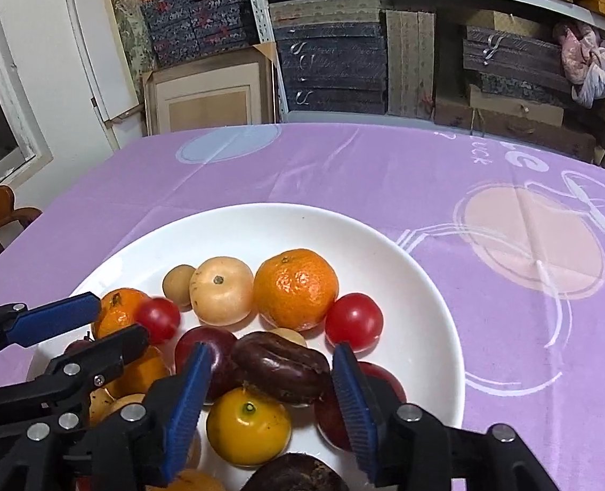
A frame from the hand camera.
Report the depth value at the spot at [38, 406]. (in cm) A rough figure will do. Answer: 7cm.
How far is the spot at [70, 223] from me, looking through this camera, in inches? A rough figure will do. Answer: 15in.
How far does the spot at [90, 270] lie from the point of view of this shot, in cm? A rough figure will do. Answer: 28cm.
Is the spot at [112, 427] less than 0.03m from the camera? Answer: No.
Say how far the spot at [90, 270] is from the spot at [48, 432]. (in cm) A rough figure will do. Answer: 27cm.
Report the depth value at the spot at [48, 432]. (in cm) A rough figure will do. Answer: 6cm.
